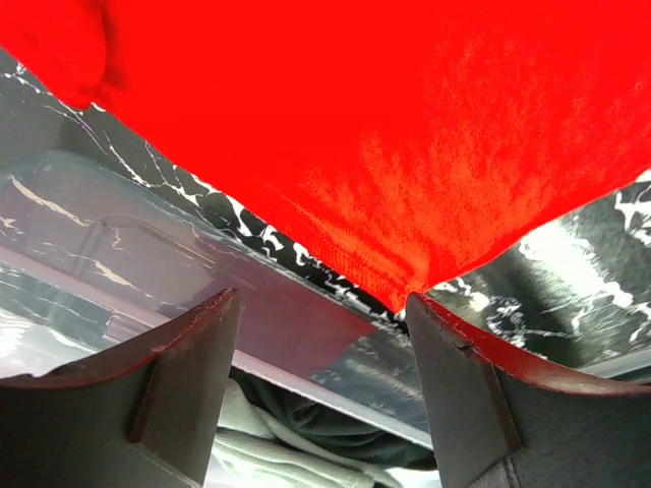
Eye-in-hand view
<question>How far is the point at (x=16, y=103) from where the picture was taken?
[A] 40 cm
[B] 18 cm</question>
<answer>B</answer>
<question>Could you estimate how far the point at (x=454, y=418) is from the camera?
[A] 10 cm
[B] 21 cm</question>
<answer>A</answer>
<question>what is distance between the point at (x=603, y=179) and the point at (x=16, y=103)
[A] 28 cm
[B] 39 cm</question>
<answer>A</answer>
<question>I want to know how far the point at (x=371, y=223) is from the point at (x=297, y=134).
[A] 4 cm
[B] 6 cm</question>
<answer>B</answer>
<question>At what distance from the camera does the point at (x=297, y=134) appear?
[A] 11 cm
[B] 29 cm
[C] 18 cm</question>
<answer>C</answer>
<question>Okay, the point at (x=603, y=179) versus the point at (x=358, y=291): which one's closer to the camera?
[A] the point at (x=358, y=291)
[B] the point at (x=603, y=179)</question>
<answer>B</answer>
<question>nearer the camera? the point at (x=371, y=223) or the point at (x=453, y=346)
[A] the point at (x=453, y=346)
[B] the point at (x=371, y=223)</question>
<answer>A</answer>
